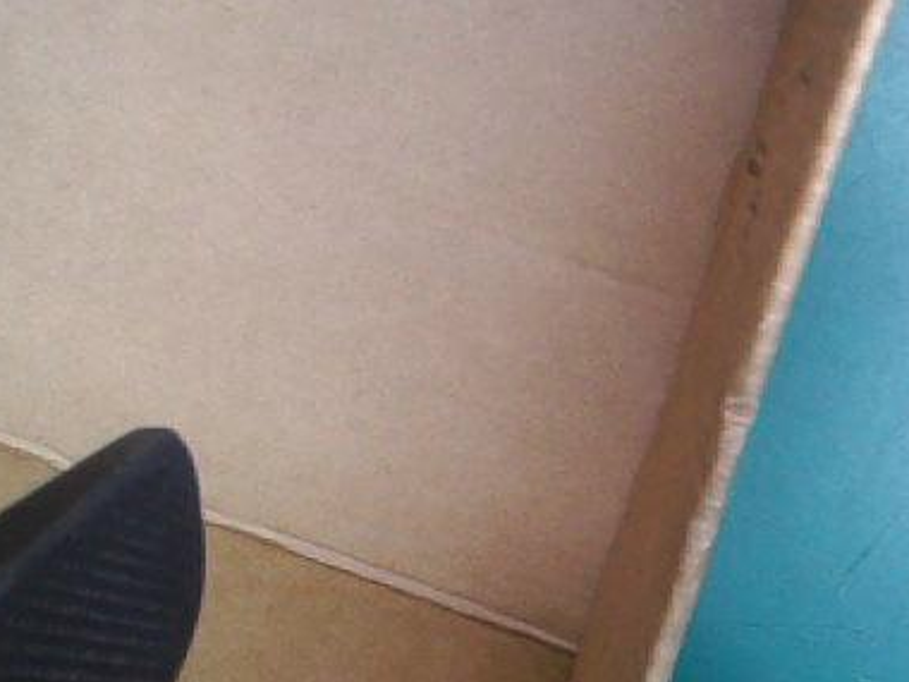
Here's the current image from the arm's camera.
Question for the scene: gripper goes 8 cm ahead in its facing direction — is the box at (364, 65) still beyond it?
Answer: Yes.
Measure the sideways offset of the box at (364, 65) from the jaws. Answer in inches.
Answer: About 2.3 in to the left, I think.
